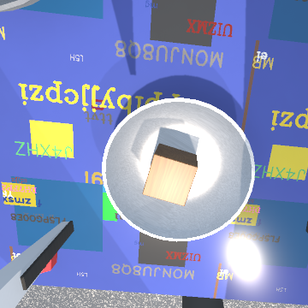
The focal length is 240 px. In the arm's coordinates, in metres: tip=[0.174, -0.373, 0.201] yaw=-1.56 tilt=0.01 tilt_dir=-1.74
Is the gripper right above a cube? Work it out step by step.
Cube: at (171, 175)
Spot straight below the gripper: (188, 149)
Gap right in the picture: about -0.016 m
Gap up in the picture: about -0.012 m
Picture right, in the arm's axes = (cos(yaw), sin(yaw)) = (cos(-1.56), sin(-1.56)) = (0.011, -1.000)
Picture up, in the arm's axes = (-sin(yaw), cos(yaw)) = (1.000, 0.011)
Move = gap right * picture right + gap up * picture up = -0.016 * (0.011, -1.000) + (-0.012) * (1.000, 0.011) = (-0.012, 0.016) m
Goal = tip + move = (0.174, -0.373) + (-0.012, 0.016) = (0.162, -0.357) m
Distance to move = sqrt((-0.012)^2 + 0.016^2) = 0.02000 m
Lined up (within 0.02 m)? 0.02000 >= 0.02, so no
